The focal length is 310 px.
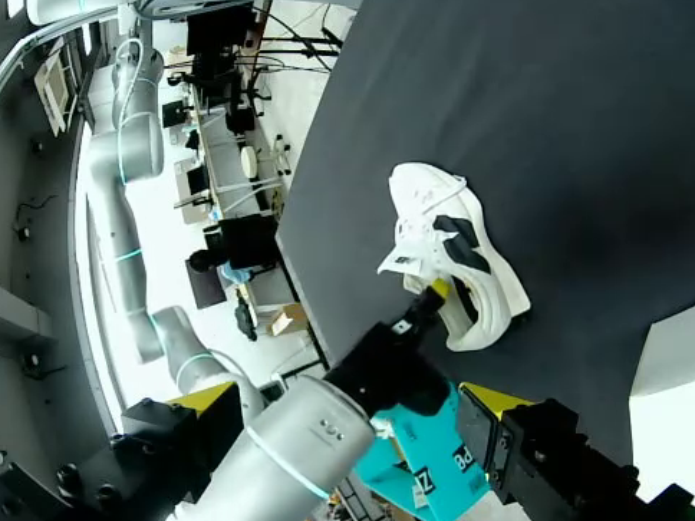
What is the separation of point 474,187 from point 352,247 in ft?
1.262

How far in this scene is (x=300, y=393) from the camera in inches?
9.31

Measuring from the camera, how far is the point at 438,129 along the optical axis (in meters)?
0.407

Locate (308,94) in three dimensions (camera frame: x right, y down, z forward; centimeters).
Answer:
(-32.6, -138.1, 222.8)

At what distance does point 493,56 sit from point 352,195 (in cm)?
42.9

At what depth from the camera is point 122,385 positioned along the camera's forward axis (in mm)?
2478

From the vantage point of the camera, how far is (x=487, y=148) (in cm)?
34.7

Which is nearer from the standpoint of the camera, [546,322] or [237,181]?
[546,322]

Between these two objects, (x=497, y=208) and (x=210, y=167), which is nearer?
(x=497, y=208)

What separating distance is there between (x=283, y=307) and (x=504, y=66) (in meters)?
2.669

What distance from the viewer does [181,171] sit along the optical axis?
11.477 ft

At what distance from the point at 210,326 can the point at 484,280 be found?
3323 mm

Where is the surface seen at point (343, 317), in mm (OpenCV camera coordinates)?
(-11, 170, 886)

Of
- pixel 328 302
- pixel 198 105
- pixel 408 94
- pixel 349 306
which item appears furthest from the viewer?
pixel 198 105

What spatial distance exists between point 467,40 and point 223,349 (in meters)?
3.406

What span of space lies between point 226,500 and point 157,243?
149.70 inches

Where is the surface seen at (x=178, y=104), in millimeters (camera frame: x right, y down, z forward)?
(-2509, -2369, 3587)

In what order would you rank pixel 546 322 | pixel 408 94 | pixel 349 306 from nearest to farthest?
1. pixel 546 322
2. pixel 408 94
3. pixel 349 306

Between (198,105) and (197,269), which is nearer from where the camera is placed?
(197,269)

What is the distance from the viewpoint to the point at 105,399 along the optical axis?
2090 mm

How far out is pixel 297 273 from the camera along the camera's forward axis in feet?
3.731

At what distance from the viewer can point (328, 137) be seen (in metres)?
0.678

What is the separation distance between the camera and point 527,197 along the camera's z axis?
318mm
